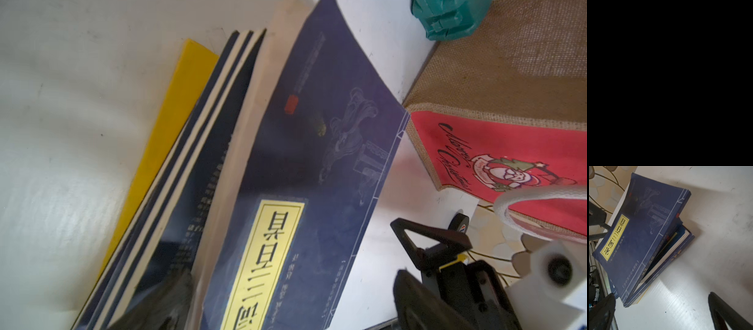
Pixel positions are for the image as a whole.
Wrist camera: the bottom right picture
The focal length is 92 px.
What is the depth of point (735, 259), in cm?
13.6
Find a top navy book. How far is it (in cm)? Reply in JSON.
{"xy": [647, 230], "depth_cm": 15.1}
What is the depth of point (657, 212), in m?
0.145
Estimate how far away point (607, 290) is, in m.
0.317
